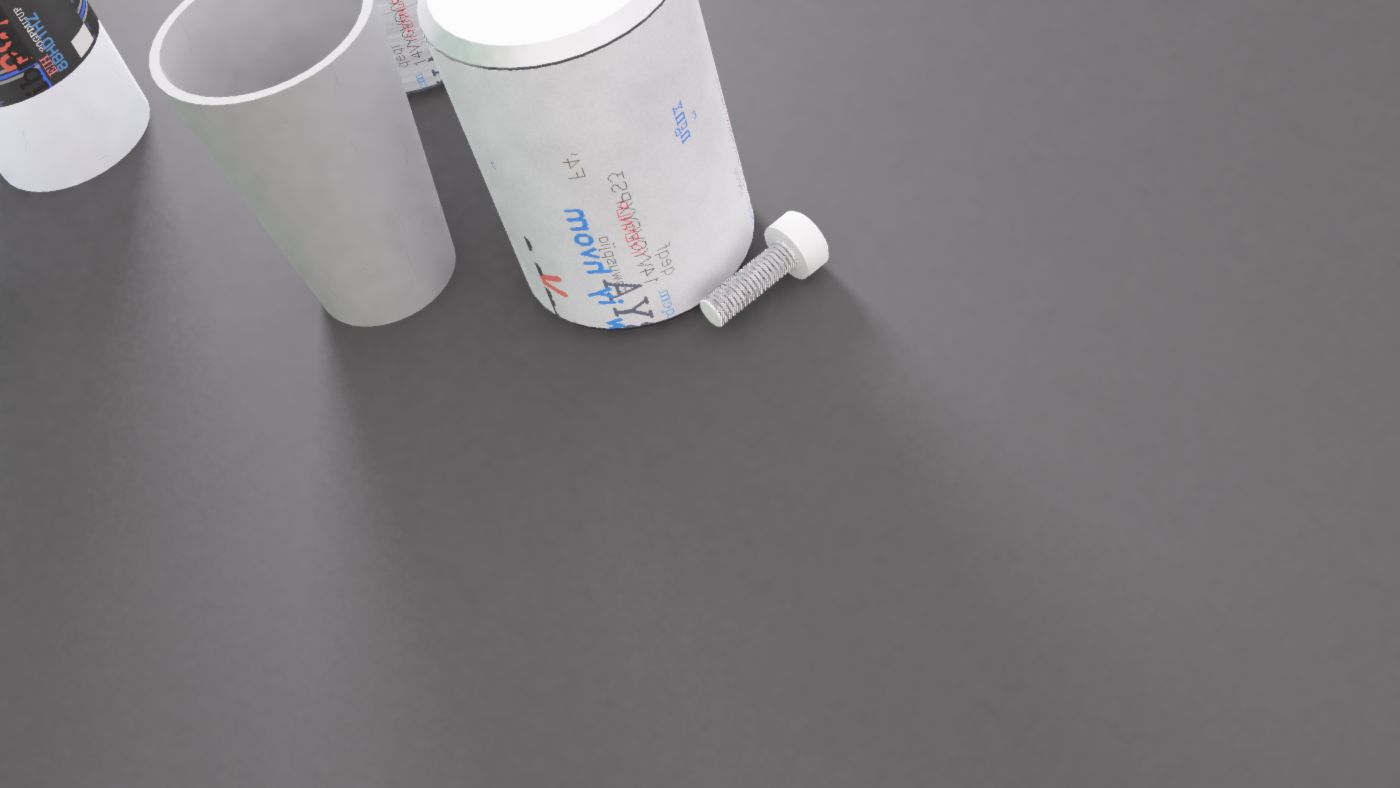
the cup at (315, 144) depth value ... 0.463m
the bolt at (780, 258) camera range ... 0.491m
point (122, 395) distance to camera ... 0.533m
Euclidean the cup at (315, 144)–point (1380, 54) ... 0.322m
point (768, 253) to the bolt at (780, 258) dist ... 0.004m
